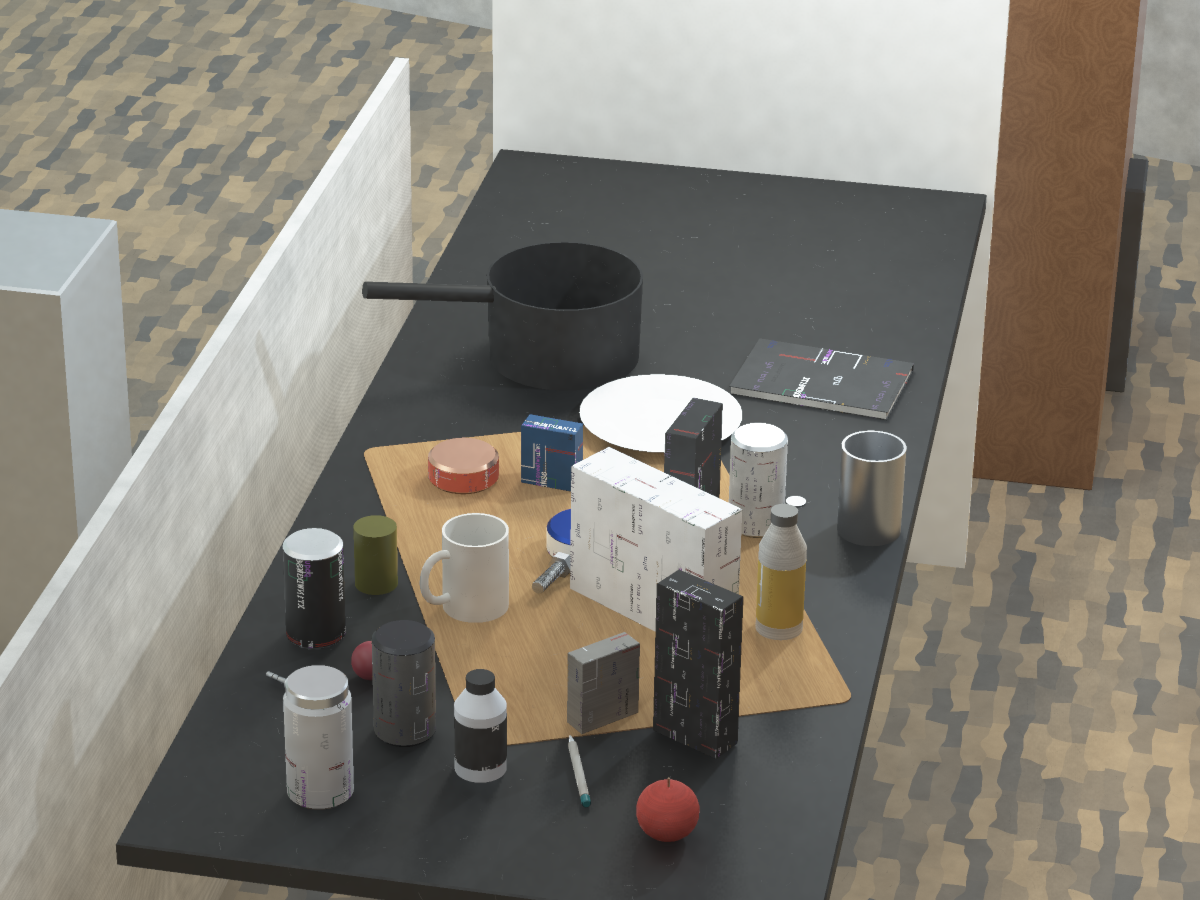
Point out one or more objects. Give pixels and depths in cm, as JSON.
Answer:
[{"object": "box", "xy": [550, 451], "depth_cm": 394.5}, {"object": "jar", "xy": [318, 737], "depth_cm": 333.7}]

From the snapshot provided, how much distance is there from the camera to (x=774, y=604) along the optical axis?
12.001 ft

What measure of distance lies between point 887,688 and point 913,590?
27.6 centimetres

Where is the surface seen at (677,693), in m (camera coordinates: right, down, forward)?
(0.082, 0.256, 3.473)

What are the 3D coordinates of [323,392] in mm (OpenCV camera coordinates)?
(-380, -79, 4537)

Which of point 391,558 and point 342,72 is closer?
point 391,558

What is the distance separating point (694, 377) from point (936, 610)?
861 millimetres

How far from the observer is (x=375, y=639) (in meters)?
3.447

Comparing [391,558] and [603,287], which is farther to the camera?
[603,287]

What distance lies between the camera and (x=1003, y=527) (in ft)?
16.859

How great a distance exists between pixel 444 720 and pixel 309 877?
0.295 metres

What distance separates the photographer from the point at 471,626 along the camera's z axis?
3.696 metres

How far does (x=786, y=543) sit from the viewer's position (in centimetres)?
362.6

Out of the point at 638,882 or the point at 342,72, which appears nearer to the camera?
the point at 638,882

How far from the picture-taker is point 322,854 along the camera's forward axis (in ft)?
10.894

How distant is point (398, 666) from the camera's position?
11.269ft

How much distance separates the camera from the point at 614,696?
3.515 m

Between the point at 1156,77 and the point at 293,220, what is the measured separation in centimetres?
248.4
